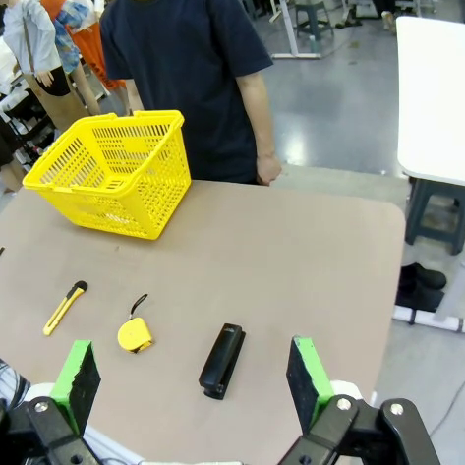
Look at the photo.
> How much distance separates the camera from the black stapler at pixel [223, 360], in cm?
51.9 centimetres or so.
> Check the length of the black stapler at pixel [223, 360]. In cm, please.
Approximately 12.2 centimetres.
